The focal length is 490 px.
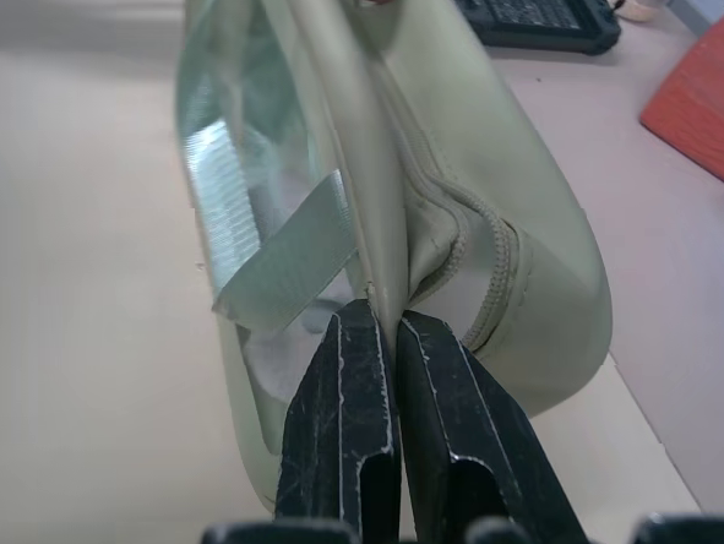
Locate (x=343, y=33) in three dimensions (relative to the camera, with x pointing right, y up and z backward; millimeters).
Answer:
(-4, 56, -113)

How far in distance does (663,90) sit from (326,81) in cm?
47.1

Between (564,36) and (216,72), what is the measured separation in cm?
40.3

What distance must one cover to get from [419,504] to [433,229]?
54 mm

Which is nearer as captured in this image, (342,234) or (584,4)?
(342,234)

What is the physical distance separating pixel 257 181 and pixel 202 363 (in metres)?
0.101

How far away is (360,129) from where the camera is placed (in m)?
0.102

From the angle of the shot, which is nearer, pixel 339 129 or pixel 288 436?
pixel 288 436

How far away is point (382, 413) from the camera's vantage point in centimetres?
6.4

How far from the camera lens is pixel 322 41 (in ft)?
0.371

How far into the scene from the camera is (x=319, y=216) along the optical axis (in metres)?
0.113

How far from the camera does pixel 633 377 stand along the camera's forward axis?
304mm

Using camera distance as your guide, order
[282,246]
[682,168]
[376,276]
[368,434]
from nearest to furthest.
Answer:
1. [368,434]
2. [376,276]
3. [282,246]
4. [682,168]

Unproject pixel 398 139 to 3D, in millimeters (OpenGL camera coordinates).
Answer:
(9, 33, -120)

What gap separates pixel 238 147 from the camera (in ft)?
0.664

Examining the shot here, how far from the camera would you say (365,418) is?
63 mm

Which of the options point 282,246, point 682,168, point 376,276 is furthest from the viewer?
point 682,168

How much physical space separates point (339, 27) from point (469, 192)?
5.0 centimetres

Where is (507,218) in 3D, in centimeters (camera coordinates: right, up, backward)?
(3.4, 1.3, -11.6)

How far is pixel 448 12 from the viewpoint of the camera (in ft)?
0.492

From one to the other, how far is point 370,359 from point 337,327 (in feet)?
0.033

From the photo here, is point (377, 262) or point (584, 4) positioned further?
point (584, 4)

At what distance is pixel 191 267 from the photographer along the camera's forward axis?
0.263m
